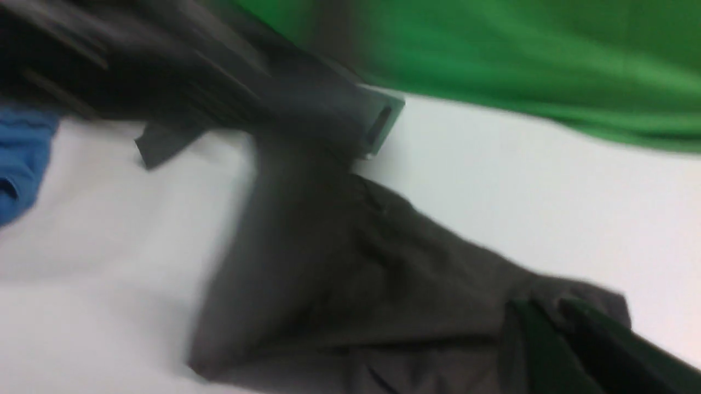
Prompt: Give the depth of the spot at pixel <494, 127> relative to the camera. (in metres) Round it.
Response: 0.59 metres

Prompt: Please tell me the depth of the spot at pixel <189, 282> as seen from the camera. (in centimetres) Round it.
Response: 51 centimetres

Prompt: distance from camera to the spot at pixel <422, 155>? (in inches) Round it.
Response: 23 inches

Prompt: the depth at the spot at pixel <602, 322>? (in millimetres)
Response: 96 millimetres

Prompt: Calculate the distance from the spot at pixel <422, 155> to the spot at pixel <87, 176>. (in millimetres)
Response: 435 millimetres

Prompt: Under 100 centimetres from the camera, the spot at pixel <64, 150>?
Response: Yes

